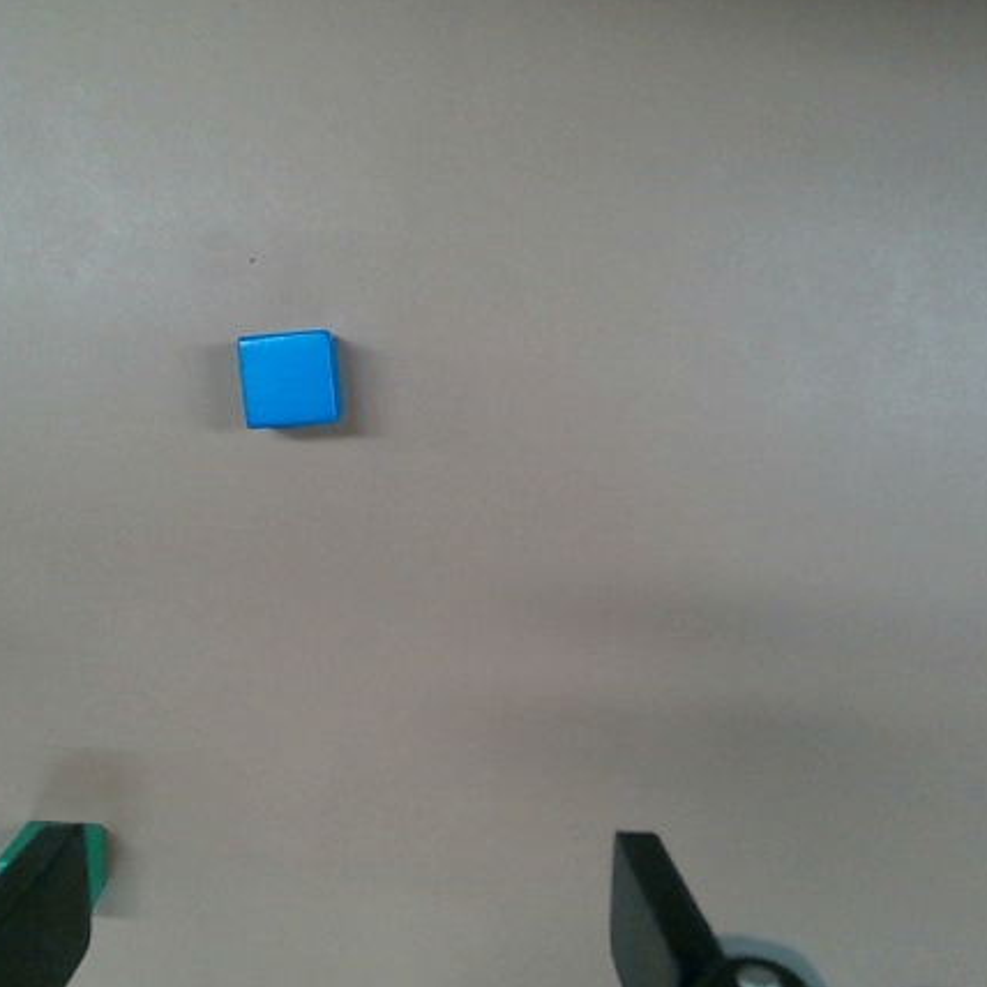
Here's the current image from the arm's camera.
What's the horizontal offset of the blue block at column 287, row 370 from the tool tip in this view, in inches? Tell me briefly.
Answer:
Best guess: 2.2in left.
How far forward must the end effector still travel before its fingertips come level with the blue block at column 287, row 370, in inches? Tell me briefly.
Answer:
About 13.0in, forward only.
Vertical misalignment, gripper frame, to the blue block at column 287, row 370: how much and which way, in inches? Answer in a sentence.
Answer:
Jog 4.2in up.
